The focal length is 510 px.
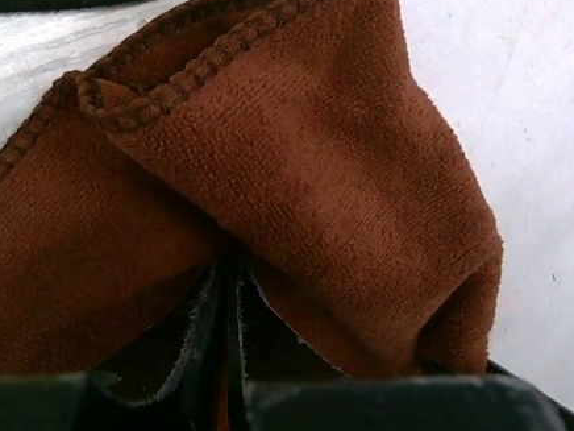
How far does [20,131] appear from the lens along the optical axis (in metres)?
0.120

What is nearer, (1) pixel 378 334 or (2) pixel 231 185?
(2) pixel 231 185

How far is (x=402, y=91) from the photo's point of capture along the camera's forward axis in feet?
0.424

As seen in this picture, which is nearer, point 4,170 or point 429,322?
point 4,170

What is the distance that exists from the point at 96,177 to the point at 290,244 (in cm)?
5.1

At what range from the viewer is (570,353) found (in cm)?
28.1

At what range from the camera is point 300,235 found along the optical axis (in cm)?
12.6

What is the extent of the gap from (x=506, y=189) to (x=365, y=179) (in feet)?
0.411

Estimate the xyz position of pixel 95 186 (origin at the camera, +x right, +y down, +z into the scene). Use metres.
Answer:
(-0.048, -0.007, 0.125)

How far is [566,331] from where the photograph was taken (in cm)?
27.6

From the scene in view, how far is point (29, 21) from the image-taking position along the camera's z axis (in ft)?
0.394

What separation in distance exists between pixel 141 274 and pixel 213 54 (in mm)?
60

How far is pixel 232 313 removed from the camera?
107 millimetres

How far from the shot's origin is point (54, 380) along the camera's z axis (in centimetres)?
3.4

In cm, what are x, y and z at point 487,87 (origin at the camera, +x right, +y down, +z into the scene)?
(8.4, -5.4, 21.6)

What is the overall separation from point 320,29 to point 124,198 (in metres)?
0.064

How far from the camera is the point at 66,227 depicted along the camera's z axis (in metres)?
0.123

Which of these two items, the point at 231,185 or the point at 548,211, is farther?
the point at 548,211

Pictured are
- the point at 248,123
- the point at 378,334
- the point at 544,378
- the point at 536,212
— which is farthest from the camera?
the point at 544,378

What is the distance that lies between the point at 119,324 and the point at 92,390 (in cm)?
10.6

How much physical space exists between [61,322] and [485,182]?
176 millimetres

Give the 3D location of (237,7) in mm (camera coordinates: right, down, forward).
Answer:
(-13, -54, 130)

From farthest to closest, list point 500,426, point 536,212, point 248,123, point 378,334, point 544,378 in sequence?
point 544,378
point 536,212
point 378,334
point 248,123
point 500,426
